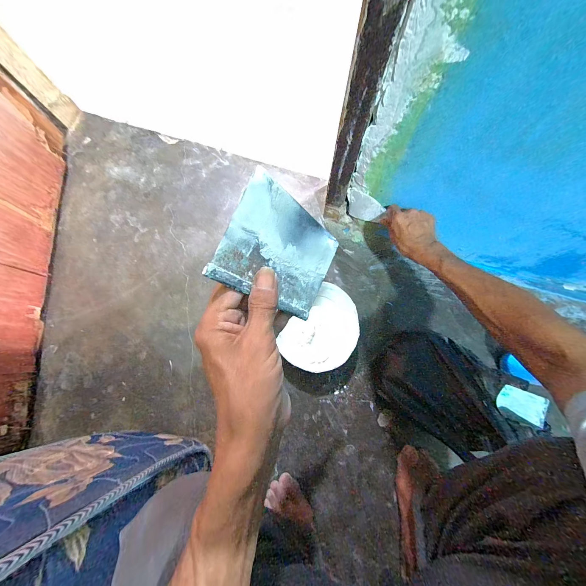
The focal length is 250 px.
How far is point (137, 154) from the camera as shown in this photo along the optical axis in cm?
73.0

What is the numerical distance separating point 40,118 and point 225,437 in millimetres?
958

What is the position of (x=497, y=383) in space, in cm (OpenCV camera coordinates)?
(36.0, 15.8, 43.6)

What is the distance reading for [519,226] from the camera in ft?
1.73

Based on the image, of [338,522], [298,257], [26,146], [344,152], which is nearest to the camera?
[298,257]

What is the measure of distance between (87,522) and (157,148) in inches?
33.17

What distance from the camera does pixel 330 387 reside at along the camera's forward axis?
22.23 inches

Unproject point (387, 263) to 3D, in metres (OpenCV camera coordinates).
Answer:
(0.242, -0.076, 0.637)

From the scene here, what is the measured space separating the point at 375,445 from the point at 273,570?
0.29 m

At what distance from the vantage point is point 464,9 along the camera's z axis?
9.45 inches

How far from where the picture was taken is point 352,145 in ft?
1.41

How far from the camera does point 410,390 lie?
0.52 metres

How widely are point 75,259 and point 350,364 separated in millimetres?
762

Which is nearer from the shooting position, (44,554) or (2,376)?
(44,554)

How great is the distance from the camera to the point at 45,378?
58.7 cm

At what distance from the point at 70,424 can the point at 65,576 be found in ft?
1.49

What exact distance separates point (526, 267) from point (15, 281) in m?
1.18

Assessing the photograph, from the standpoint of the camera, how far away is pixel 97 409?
571 mm

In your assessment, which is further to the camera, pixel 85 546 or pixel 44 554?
pixel 85 546

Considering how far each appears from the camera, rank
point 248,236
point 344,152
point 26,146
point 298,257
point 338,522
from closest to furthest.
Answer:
point 248,236 < point 298,257 < point 344,152 < point 338,522 < point 26,146

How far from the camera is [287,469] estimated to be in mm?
527

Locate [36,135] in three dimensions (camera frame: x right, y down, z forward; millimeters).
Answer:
(-647, -397, 625)

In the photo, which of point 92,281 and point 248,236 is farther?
point 92,281
